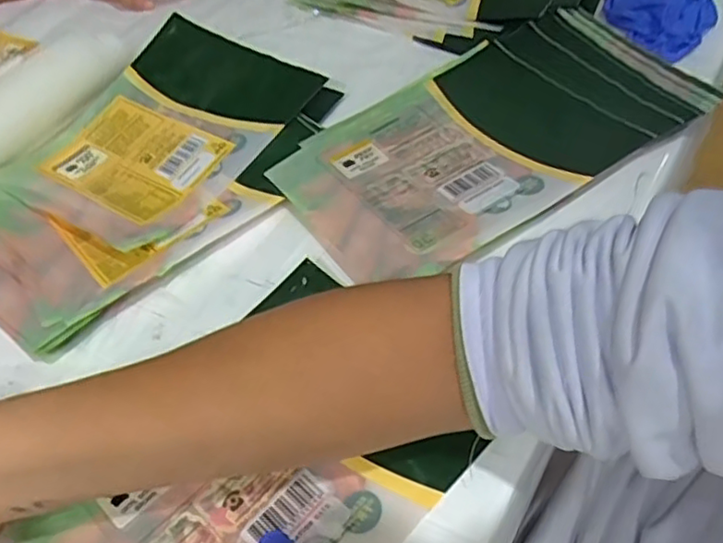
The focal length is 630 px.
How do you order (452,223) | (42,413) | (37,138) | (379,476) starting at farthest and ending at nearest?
(37,138), (452,223), (379,476), (42,413)

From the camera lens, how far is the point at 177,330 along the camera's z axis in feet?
1.380

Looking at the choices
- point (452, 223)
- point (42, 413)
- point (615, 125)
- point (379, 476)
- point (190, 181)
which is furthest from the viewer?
point (190, 181)

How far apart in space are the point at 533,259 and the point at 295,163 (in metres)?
0.268

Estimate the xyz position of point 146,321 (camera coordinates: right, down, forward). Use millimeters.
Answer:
(-140, 34, 428)

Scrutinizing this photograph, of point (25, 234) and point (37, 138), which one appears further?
point (37, 138)

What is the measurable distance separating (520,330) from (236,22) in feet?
1.747

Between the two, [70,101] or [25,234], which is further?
[70,101]

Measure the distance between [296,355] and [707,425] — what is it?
0.161 m

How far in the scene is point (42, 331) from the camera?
16.90 inches

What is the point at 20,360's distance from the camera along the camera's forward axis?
1.403ft

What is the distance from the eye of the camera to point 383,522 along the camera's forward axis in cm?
30.8

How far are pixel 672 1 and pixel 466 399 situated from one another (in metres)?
0.424

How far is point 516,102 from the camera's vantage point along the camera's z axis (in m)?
0.494

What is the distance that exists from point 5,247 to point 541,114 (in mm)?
404

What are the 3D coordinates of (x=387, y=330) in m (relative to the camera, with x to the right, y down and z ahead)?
(0.011, 0.025, 0.264)

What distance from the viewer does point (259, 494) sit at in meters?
0.332

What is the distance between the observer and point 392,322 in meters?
0.265

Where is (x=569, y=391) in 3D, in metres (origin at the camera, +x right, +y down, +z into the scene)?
(0.080, 0.046, 0.233)

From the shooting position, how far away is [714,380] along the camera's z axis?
0.637 feet

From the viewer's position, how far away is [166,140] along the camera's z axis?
0.543m

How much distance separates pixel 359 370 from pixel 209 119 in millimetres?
348
